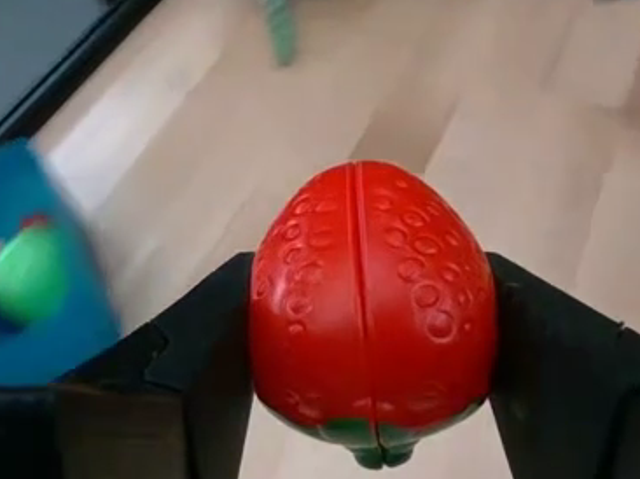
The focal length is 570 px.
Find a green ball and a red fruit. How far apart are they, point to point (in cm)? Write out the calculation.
Green ball: at (27, 284), depth ≈ 28.7 cm
Red fruit: at (373, 291), depth ≈ 7.5 cm
Offset in the image plane ≈ 16.0 cm
Depth offset = 28.7 - 7.5 = 21.2 cm
Straight-line distance = √(offset in the image plane² + depth offset²) = √(16.0² + 21.2²) = 26.6 cm
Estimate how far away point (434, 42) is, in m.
0.396
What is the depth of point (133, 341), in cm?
7.0
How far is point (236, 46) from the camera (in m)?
0.443
